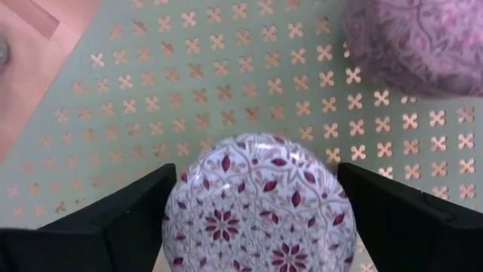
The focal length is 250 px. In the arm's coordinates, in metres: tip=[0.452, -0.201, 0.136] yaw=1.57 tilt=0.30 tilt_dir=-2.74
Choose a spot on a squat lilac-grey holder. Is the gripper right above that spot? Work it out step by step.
Squat lilac-grey holder: pixel (260, 208)
Spot straight below the gripper: (263, 176)
Error right in the picture ~ 0.000 m
Error up in the picture ~ 0.001 m
Picture right, in the arm's axes = (cos(yaw), sin(yaw)) = (cos(1.57), sin(1.57)) = (0.001, 1.000)
Picture up, in the arm's axes = (-sin(yaw), cos(yaw)) = (-1.000, 0.001)
Move = error right * picture right + error up * picture up = 0.000 * (0.001, 1.000) + 0.001 * (-1.000, 0.001) = (-0.001, 0.000) m
Target = tip + move = (0.452, -0.201) + (-0.001, 0.000) = (0.451, -0.201) m
Length of the move = sqrt((-0.001)**2 + 0.000**2) = 0.001 m
Lined up (within 0.02 m)? 0.001 < 0.02, so yes
